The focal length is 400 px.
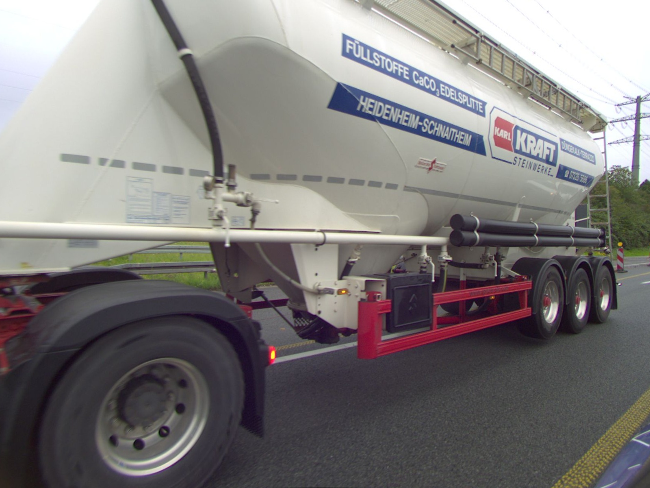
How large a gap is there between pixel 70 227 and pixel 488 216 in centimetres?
456

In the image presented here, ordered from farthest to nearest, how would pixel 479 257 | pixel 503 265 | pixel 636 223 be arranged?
pixel 636 223
pixel 479 257
pixel 503 265

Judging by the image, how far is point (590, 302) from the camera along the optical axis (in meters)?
6.88

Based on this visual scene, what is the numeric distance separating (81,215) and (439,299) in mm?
6310

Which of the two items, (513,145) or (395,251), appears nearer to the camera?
(395,251)

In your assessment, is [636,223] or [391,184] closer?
[391,184]

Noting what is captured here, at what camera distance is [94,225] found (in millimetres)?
2460

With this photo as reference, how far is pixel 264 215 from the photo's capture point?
341cm

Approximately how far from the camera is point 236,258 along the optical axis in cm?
477

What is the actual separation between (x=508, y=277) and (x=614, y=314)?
416 centimetres

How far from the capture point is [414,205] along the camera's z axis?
4.03 meters

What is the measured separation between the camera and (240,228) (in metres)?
2.94

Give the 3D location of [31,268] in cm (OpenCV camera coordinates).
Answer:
(-179, 14, 245)

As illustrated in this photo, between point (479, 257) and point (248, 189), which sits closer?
point (248, 189)

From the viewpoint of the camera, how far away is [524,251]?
6.42m

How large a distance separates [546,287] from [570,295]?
3.36ft

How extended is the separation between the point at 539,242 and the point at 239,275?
3976mm

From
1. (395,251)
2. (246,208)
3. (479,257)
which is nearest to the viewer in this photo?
(246,208)

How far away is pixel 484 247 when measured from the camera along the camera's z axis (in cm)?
564

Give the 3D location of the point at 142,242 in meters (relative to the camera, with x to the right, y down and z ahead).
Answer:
(-1.28, -0.01, 2.82)

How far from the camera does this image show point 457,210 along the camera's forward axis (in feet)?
15.2

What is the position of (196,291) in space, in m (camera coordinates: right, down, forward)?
(-1.27, 0.46, 3.99)

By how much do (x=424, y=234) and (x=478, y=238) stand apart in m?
0.57
